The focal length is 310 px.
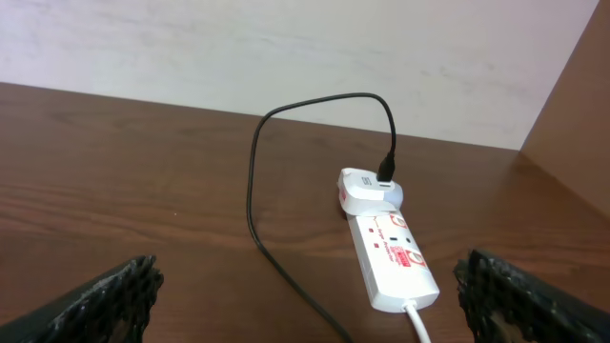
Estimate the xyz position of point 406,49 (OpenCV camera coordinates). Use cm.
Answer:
(19.1, -22.1, 56.4)

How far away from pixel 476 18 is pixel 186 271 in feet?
1.998

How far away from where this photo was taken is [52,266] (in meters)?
0.266

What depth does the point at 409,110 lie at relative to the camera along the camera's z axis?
0.624 meters

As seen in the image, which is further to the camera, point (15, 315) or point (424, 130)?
point (424, 130)

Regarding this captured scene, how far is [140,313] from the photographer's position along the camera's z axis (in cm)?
8.2

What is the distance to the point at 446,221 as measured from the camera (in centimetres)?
40.5

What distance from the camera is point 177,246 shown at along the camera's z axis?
30.4cm

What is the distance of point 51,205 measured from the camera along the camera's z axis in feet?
1.073

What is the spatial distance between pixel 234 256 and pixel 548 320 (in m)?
0.274

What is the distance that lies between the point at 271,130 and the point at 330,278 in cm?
33.0

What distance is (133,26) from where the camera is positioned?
0.517 metres

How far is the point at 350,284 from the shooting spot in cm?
29.6

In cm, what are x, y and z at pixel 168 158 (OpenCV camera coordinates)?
(-18.9, -1.6, 43.7)

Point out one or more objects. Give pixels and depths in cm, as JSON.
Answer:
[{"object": "strip", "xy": [393, 257], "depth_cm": 29.6}, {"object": "pale wall", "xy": [287, 48], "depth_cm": 55.1}]

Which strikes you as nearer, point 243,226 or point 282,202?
point 243,226

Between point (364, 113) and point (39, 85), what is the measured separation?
0.607 metres

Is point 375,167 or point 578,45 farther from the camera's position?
point 578,45
